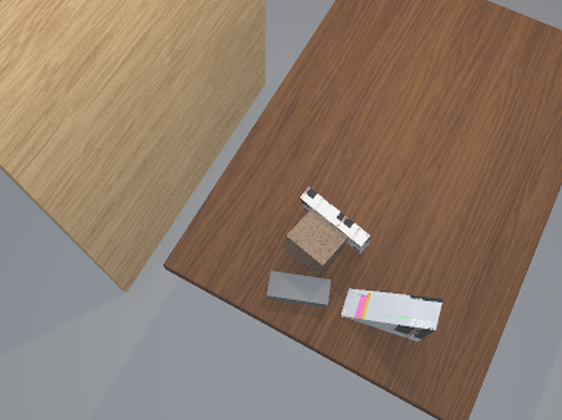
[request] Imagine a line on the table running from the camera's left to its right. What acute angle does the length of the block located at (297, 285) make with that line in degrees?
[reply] 8 degrees
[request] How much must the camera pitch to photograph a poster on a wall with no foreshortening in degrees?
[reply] 67 degrees
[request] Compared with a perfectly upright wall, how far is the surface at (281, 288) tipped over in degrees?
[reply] 89 degrees
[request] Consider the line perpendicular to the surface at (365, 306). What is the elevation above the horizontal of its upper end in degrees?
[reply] 52 degrees
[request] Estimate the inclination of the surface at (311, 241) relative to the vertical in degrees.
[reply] 89 degrees
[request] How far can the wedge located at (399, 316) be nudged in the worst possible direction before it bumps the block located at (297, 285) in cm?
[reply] 2.8 cm
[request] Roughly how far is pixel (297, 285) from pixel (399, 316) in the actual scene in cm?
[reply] 17.9 cm
